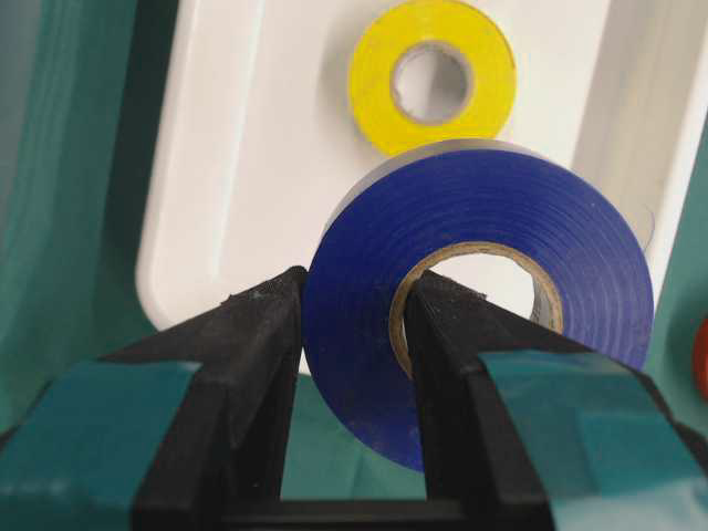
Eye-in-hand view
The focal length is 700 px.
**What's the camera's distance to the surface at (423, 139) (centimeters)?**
around 31.4 cm

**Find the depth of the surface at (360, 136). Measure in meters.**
around 0.336 m

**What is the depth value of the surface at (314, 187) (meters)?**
around 0.341 m

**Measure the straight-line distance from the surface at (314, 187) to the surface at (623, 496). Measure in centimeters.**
around 27.5 cm

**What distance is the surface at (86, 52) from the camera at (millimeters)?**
around 340 mm

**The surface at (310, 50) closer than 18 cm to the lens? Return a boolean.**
false

